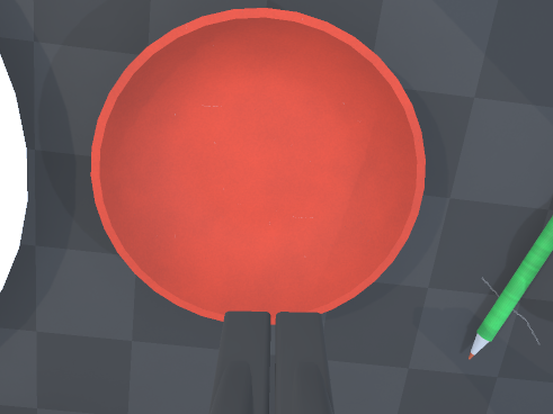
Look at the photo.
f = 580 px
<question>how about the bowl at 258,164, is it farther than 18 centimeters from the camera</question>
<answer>yep</answer>
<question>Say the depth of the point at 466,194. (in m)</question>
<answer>0.237 meters</answer>
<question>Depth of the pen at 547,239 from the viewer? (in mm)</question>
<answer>238 millimeters</answer>
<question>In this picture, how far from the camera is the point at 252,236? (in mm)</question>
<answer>237 millimeters</answer>
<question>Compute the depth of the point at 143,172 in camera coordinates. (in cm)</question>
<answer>21.9 centimeters</answer>
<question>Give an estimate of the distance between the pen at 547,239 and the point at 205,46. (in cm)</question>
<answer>15.7 centimeters</answer>
